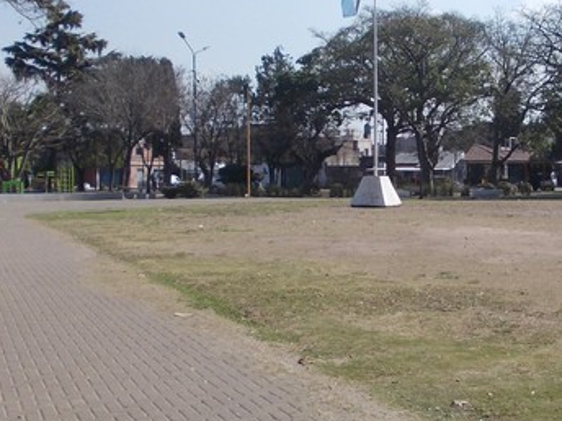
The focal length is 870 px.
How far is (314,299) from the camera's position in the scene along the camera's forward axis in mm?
12398

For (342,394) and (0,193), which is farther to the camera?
(0,193)

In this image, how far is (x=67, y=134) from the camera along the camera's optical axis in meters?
70.9

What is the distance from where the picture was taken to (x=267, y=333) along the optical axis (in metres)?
10.1

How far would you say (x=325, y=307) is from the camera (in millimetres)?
11657

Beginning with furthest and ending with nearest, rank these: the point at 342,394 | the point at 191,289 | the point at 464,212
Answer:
the point at 464,212
the point at 191,289
the point at 342,394

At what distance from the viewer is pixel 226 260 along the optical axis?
60.7 ft

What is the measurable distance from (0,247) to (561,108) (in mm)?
48927

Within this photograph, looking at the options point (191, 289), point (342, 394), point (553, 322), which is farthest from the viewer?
point (191, 289)

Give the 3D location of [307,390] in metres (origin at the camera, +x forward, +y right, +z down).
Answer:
(7.35, 0.23, 1.52)

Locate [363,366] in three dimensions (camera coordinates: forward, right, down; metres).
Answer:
(8.14, 0.78, 1.47)

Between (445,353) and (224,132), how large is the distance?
217 feet

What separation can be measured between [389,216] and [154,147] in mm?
45368

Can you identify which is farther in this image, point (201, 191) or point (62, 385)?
point (201, 191)

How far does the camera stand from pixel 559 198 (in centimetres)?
5634

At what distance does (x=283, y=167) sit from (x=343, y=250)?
55206 mm

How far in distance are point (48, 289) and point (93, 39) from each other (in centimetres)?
6660

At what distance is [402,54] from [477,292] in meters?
50.2

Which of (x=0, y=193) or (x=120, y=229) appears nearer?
(x=120, y=229)

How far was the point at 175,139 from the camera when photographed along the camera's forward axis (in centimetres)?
7575

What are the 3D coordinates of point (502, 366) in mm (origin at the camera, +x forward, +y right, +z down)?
(7806, 2030, 1436)

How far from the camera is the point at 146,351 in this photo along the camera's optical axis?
366 inches

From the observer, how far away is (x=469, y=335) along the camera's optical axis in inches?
368
